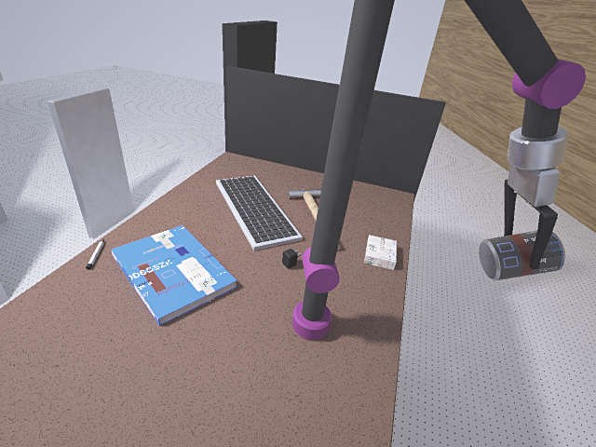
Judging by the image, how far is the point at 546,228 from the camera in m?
0.506

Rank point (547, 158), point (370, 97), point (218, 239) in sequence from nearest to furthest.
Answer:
1. point (370, 97)
2. point (547, 158)
3. point (218, 239)

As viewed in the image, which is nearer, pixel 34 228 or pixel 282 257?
pixel 282 257

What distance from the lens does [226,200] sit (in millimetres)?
990

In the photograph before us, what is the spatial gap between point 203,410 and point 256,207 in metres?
0.560

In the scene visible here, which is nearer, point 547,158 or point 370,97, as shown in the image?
point 370,97

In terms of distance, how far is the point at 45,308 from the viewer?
631 mm

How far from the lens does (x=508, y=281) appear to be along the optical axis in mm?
2035

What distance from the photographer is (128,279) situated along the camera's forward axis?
27.78 inches

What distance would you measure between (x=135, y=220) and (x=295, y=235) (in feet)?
1.360

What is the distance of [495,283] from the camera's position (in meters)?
2.010

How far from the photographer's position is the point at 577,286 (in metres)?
2.057

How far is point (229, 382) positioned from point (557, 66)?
0.625 m

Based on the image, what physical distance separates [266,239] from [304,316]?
26.8cm

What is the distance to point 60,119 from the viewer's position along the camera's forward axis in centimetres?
163.2

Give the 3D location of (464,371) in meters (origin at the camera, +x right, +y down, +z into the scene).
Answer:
(0.725, 0.644, 1.500)

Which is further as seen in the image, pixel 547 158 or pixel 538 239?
pixel 538 239

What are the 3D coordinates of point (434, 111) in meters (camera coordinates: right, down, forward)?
(0.414, -0.341, 1.044)

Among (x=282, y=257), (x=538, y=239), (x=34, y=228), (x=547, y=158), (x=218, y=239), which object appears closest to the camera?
(x=547, y=158)

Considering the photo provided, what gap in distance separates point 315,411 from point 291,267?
0.322 metres

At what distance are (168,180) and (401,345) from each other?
6.772ft

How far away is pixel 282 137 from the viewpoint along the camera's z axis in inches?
49.02

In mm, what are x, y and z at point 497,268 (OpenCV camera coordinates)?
(337, 76, 581)
